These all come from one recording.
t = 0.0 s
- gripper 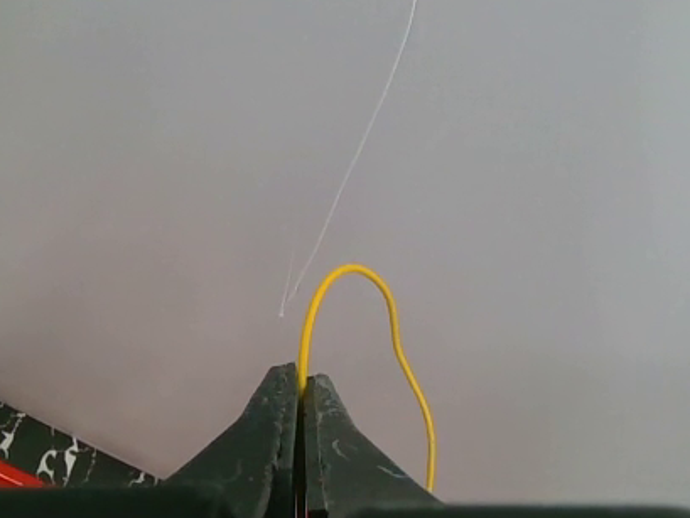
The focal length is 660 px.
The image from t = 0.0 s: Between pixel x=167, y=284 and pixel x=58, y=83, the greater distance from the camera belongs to pixel x=167, y=284.
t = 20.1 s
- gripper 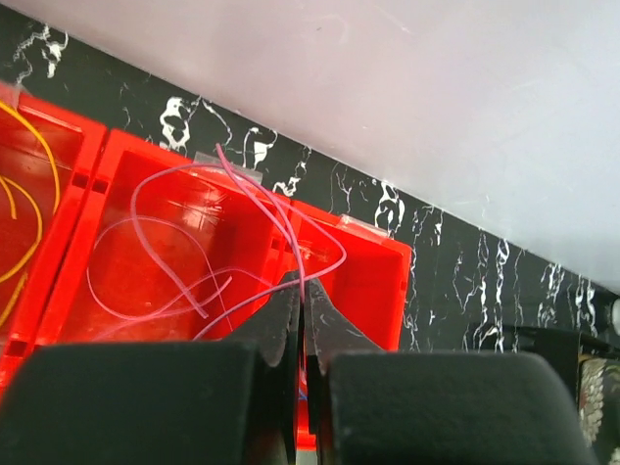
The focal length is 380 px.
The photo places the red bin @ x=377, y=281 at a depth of 13 inches.
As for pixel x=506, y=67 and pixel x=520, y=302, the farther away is pixel x=520, y=302.
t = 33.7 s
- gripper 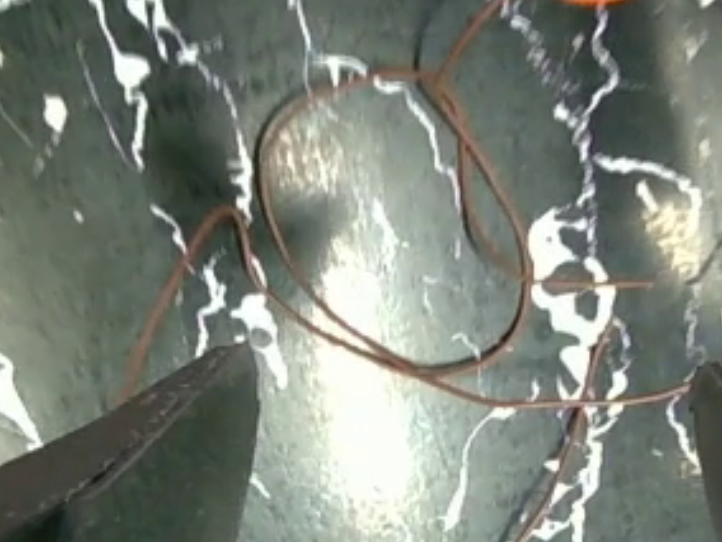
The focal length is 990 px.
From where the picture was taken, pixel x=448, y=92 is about 11 inches away.
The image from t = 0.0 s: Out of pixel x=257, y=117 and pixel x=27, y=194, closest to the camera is pixel x=257, y=117.
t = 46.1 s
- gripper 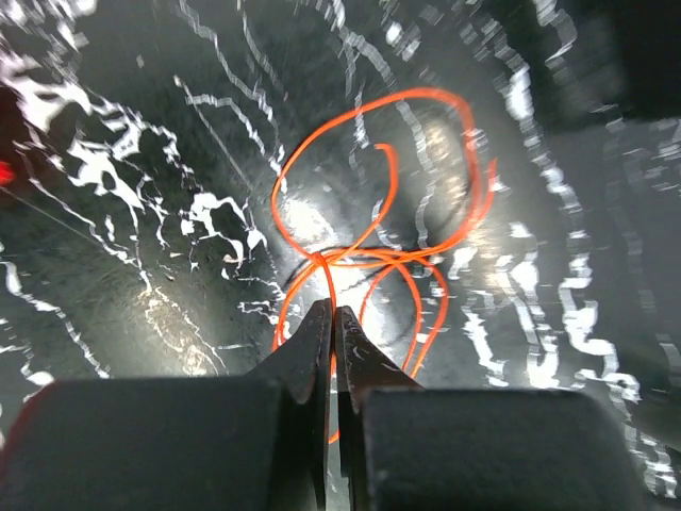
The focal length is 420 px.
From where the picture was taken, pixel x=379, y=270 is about 9 inches away.
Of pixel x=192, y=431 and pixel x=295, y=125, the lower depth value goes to pixel x=192, y=431.
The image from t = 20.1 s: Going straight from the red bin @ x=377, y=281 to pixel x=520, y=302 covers 13 inches.
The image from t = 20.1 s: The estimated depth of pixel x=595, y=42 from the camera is 8 inches.
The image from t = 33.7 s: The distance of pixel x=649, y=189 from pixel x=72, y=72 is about 7 inches.
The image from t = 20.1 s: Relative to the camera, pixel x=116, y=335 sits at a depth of 11 inches.
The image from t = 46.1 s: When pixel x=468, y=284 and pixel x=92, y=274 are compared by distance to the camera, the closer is pixel x=92, y=274.
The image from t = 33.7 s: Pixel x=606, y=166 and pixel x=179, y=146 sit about 5 inches from each other.
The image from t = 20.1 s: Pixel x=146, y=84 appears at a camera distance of 12 inches.
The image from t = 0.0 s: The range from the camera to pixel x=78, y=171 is 14 inches.
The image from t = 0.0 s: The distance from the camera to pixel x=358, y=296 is 15 inches.
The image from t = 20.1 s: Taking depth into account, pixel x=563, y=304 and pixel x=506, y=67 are 20 inches apart.
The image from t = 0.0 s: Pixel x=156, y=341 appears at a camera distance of 17 inches.
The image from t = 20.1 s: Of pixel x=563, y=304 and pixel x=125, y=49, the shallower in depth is pixel x=125, y=49.
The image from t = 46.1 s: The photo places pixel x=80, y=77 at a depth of 7 inches.
